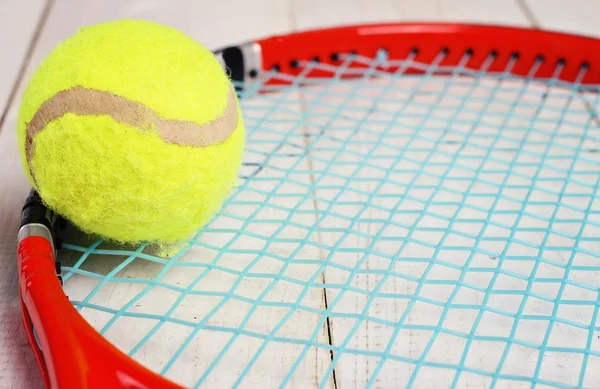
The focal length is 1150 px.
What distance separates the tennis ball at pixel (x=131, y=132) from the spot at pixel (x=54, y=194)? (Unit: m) 0.03 metres
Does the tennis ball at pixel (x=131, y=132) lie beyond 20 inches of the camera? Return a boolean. false
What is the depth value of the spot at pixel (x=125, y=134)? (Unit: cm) 33 centimetres
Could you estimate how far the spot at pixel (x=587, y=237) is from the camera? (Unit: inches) 15 inches
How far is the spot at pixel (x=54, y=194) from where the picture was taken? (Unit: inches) 13 inches
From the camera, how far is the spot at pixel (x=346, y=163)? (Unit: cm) 42 centimetres
